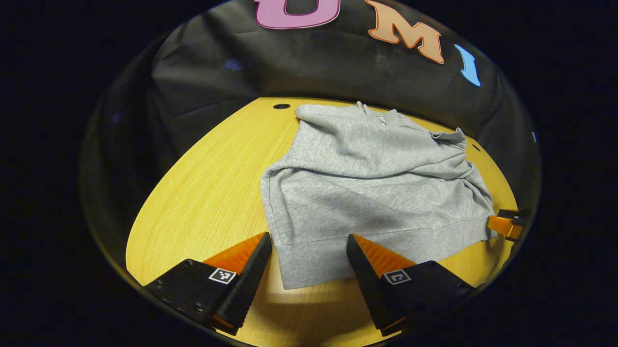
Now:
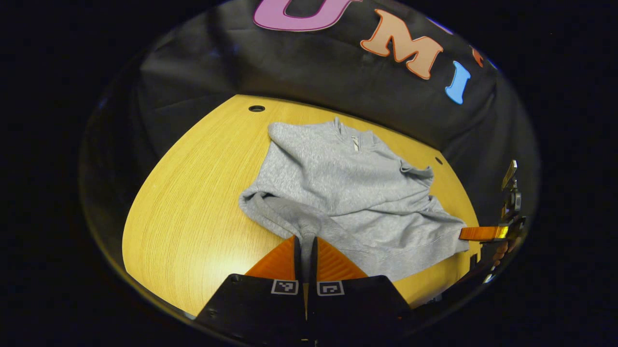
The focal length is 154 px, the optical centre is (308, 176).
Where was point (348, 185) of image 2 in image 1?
[385, 149]
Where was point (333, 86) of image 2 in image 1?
[349, 76]
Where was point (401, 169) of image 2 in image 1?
[433, 136]
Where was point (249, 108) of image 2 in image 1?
[273, 106]
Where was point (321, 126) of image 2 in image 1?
[347, 110]
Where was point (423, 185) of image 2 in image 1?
[458, 149]
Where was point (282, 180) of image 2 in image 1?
[316, 149]
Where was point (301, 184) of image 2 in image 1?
[337, 151]
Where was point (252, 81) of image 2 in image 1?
[273, 81]
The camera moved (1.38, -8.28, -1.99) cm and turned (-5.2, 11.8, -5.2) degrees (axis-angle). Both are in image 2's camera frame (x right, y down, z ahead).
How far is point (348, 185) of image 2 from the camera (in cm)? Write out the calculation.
In image 1: (385, 149)
Lens distortion: too large to triangulate
Estimated depth ≈ 26.8 cm
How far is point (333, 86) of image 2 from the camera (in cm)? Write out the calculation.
In image 1: (349, 76)
Lens distortion: too large to triangulate
Estimated depth ≈ 42.2 cm
